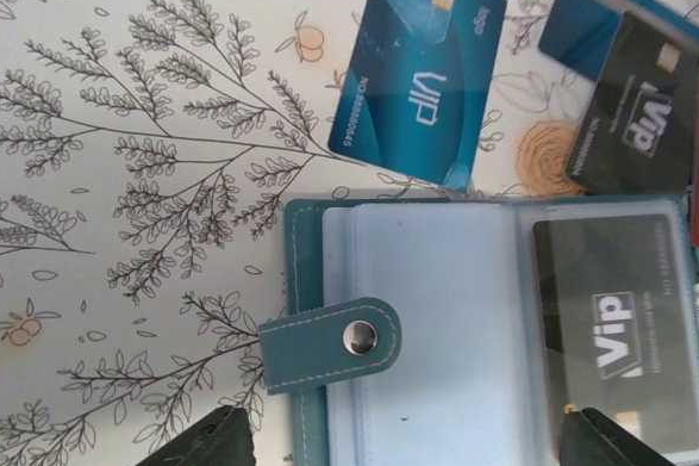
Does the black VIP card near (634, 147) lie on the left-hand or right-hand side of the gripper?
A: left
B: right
B
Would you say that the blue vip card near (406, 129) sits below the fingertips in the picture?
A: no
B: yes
A
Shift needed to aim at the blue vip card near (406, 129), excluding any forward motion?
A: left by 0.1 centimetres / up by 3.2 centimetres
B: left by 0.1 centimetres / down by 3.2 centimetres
A
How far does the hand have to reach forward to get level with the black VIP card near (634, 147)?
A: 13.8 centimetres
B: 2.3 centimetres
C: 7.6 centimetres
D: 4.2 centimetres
A
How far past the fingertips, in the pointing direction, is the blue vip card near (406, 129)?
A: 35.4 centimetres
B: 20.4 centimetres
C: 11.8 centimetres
C
